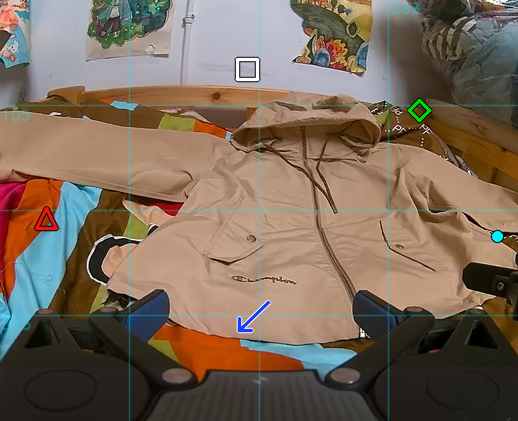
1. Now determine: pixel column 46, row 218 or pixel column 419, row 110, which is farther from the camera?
pixel column 419, row 110
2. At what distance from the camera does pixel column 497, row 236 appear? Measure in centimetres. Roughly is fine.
roughly 39 centimeters
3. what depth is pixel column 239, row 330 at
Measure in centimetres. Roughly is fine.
roughly 27 centimeters
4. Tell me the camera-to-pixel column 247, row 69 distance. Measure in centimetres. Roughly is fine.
roughly 75 centimeters
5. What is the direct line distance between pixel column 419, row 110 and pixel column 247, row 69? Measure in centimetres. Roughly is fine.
roughly 55 centimeters
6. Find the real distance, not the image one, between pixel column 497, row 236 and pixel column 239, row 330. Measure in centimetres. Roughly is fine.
roughly 48 centimeters
